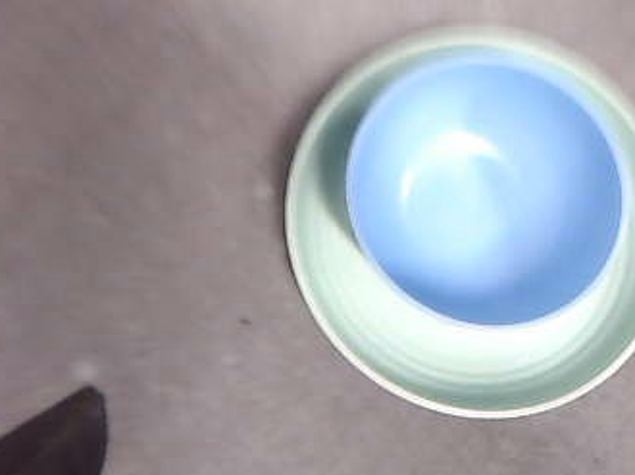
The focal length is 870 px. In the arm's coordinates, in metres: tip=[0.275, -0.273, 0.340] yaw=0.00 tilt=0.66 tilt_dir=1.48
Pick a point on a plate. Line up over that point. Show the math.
Plate: pixel (630, 312)
Where the gripper would land: (349, 451)
Gap right in the picture ≈ 0.148 m
Gap up in the picture ≈ 0.070 m
Picture right, in the arm's axes = (cos(yaw), sin(yaw)) = (cos(0.00), sin(0.00)) = (1.000, 0.000)
Picture up, in the arm's axes = (-sin(yaw), cos(yaw)) = (0.000, 1.000)
Move = gap right × picture right + gap up × picture up = 0.148 × (1.000, 0.000) + 0.070 × (0.000, 1.000) = (0.148, 0.070) m
New position = tip + move = (0.275, -0.273) + (0.148, 0.070) = (0.423, -0.203) m
Length of the move = √(0.148² + 0.070²) = 0.164 m
Lined up to begin with (within 0.02 m)? 0.164 ≥ 0.02, so no
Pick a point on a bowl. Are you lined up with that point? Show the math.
Bowl: pixel (483, 189)
Where the gripper would land: (349, 451)
Gap right in the picture ≈ 0.070 m
Gap up in the picture ≈ 0.133 m
Picture right, in the arm's axes = (cos(yaw), sin(yaw)) = (cos(0.00), sin(0.00)) = (1.000, 0.000)
Picture up, in the arm's axes = (-sin(yaw), cos(yaw)) = (0.000, 1.000)
Move = gap right × picture right + gap up × picture up = 0.070 × (1.000, 0.000) + 0.133 × (0.000, 1.000) = (0.070, 0.133) m
New position = tip + move = (0.275, -0.273) + (0.070, 0.133) = (0.345, -0.140) m
Length of the move = √(0.070² + 0.133²) = 0.150 m
Lined up (within 0.02 m)? 0.150 ≥ 0.02, so no
